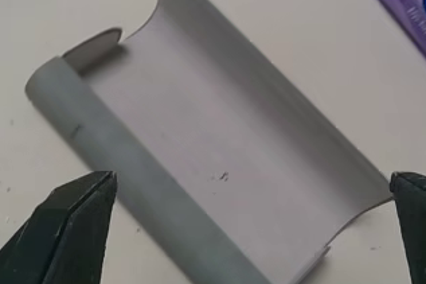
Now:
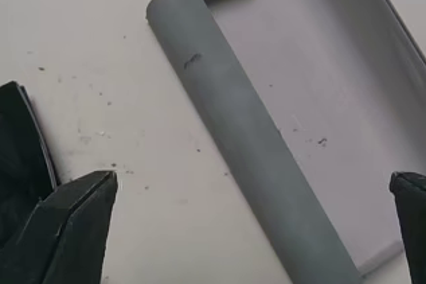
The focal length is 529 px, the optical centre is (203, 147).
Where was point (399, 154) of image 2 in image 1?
[299, 172]
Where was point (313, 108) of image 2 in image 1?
[208, 147]
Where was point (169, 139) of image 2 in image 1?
hidden
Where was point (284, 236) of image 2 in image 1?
[202, 276]
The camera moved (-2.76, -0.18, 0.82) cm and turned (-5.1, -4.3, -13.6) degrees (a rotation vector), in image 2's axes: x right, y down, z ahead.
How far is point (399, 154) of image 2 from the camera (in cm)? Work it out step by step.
Same point in image 1: (299, 172)
Lens distortion: small
Corrected for the turn = (299, 172) rotated by (5.1, 4.3, 13.6) degrees = (337, 152)
Parallax in x = 337 - 399 = -62 px
Pixels from centre = 337 - 203 = 134 px
Depth = (focal length * move right - pixels from centre * move ahead) / parallax = (529 * (-2.76) - 134 * 0.82) / (-62) = (-1460.04 - 109.88) / (-62) = -1569.92 / (-62) = 25.3 cm
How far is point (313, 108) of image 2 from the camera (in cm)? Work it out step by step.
Same point in image 1: (208, 147)
Lens distortion: small
Corrected for the turn = (208, 147) rotated by (5.1, 4.3, 13.6) degrees = (253, 106)
Parallax in x = 253 - 313 = -60 px
Pixels from centre = 253 - 203 = 50 px
Depth = (focal length * move right - pixels from centre * move ahead) / parallax = (529 * (-2.76) - 50 * 0.82) / (-60) = (-1460.04 - 41) / (-60) = -1501.04 / (-60) = 25.0 cm
